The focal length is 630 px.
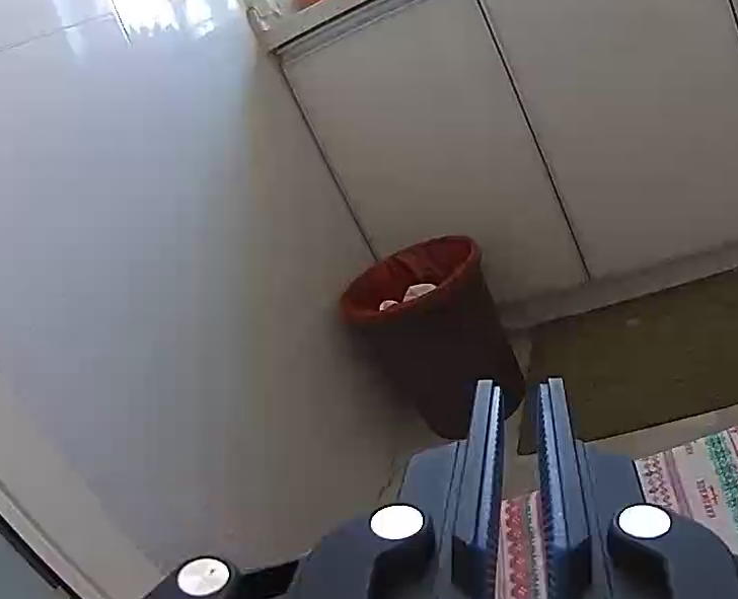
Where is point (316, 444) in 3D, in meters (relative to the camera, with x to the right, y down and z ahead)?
(-0.089, 0.230, 0.984)

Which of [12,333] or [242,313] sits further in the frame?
[242,313]

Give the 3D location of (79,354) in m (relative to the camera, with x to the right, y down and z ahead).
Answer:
(-0.334, 0.066, 0.658)

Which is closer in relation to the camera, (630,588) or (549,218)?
(630,588)

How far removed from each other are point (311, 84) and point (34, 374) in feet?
2.511

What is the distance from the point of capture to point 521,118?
1.038 meters

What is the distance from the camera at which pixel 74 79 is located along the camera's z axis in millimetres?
715

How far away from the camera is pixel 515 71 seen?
3.274 ft

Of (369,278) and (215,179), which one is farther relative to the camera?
(369,278)

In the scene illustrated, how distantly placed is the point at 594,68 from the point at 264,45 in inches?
24.08

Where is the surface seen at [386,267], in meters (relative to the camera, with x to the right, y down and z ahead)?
(0.033, -0.061, 1.187)

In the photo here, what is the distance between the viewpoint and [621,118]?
0.976m

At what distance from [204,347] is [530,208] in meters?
0.646

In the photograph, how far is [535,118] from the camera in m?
1.029

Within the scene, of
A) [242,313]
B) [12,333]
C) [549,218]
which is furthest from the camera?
[549,218]

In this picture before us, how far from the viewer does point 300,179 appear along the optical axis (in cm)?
113.4

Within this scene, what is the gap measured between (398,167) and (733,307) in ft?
2.238

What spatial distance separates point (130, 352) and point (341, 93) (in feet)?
2.120

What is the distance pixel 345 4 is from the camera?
1020 millimetres

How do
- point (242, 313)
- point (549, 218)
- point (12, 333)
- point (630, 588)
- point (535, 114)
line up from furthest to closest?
1. point (549, 218)
2. point (535, 114)
3. point (242, 313)
4. point (12, 333)
5. point (630, 588)

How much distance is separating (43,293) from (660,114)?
3.173 ft

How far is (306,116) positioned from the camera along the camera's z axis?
1178 mm

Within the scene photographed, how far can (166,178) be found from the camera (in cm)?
83.9
